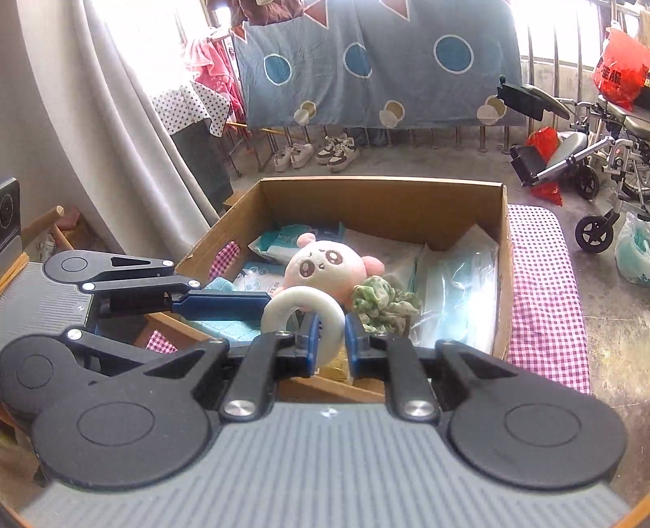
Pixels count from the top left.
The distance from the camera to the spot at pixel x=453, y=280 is 35.2 cm.
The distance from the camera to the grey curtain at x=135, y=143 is 104.2 cm.
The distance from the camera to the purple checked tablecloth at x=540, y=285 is 35.0 cm.
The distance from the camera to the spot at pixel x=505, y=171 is 137.7 cm.
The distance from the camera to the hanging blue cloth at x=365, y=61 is 145.6 cm.
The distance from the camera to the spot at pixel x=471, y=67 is 124.9 cm.
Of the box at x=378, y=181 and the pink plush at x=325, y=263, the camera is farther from the box.
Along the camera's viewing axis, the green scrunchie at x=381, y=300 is 32.5 cm out.
